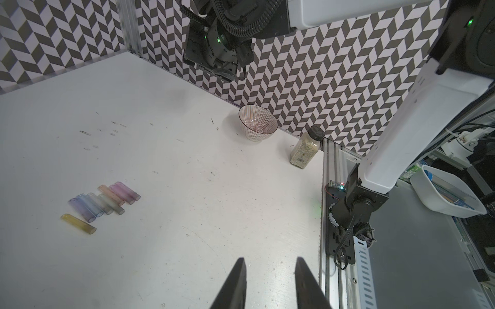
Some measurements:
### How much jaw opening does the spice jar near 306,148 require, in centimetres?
about 5.6 cm

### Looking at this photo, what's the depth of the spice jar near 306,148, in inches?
about 18.5 in

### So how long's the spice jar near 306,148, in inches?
about 4.6 in

